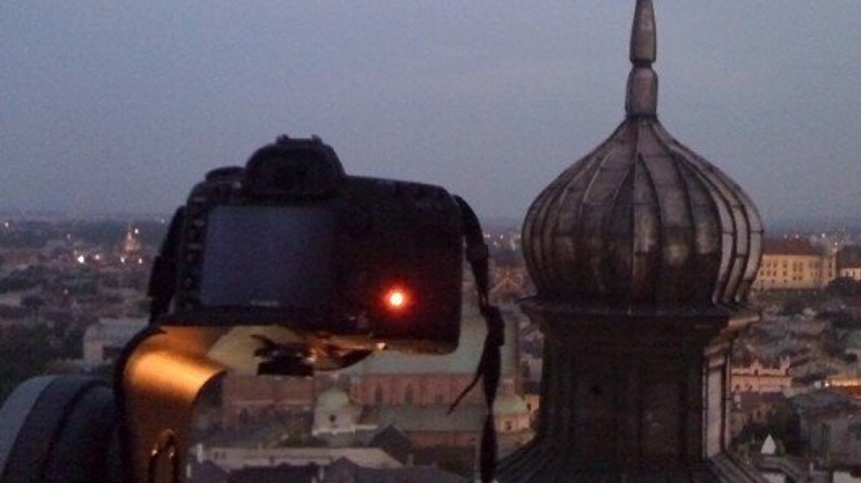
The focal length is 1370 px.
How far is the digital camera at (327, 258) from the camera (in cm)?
88.8
